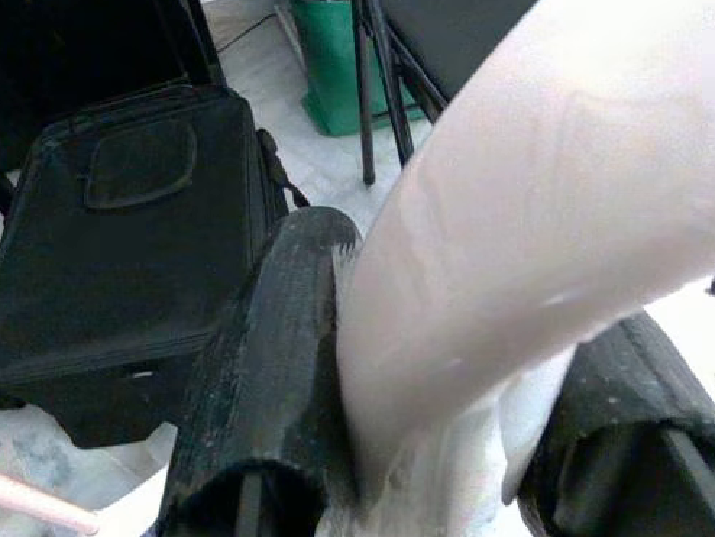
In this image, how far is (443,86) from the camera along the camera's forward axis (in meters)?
0.592

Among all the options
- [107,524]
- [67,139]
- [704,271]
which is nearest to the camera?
[704,271]

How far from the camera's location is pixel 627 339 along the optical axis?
7.0cm

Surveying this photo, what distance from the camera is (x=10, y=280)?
2.437 feet

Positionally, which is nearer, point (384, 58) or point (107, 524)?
point (107, 524)

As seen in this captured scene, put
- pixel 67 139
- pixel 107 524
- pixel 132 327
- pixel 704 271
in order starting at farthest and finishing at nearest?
pixel 67 139
pixel 132 327
pixel 107 524
pixel 704 271

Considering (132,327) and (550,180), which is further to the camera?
(132,327)

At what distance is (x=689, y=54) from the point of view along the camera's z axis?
0.055m

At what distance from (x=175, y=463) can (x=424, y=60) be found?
0.626 meters

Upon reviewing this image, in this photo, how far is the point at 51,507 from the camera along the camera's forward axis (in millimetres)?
427

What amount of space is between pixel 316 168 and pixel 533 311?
108.2 centimetres

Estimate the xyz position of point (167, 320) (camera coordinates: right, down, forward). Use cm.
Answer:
(-21.6, 5.8, 65.8)

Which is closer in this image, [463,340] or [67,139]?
[463,340]

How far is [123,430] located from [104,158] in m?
0.405

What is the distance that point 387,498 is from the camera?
0.217 feet

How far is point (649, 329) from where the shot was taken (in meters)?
0.072

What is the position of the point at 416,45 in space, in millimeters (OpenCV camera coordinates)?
(66, -253, 650)

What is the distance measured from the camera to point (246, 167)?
2.645 ft

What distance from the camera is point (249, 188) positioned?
0.781 metres

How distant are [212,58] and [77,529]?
858mm

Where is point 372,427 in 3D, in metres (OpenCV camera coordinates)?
(0.002, 0.017, 0.063)

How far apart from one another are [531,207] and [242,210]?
2.355 ft

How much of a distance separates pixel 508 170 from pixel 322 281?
25 millimetres
